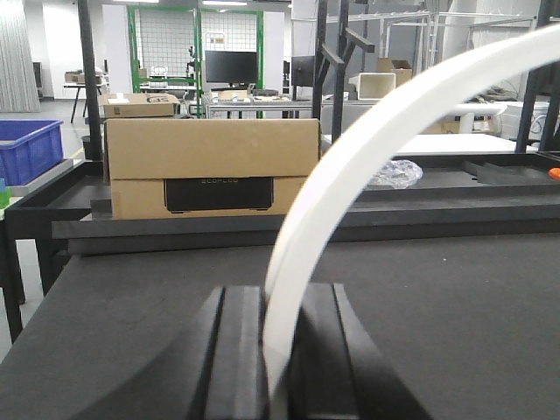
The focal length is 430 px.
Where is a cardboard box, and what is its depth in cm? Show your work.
Position in the image: (211, 167)
Edges: (213, 119), (213, 215)
Span in the image = 215 − 119 = 96 px
Real span ≈ 21.0 cm
Distance from the camera = focal length × real span / span in the image = 430 × 21.0 / 96 = 94.1 cm
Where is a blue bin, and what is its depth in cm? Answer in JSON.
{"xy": [26, 149], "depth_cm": 142.2}
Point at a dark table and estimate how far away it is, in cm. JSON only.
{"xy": [455, 306], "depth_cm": 76.5}
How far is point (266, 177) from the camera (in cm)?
96.4
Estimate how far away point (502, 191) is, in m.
1.311
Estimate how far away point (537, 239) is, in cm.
103.9
